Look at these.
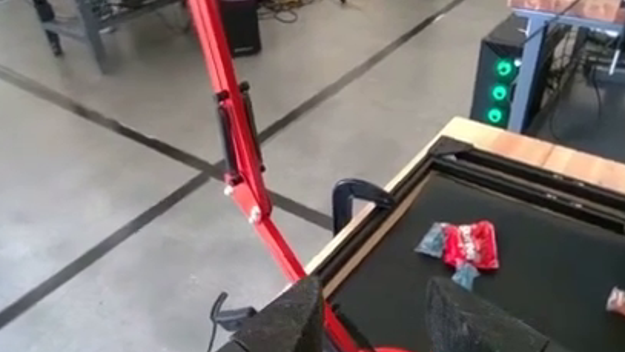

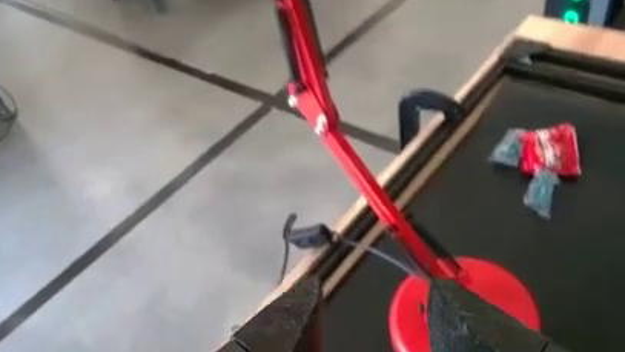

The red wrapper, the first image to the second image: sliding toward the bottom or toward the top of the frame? toward the top
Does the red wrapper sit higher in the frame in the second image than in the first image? yes
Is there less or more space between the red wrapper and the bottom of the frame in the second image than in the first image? more
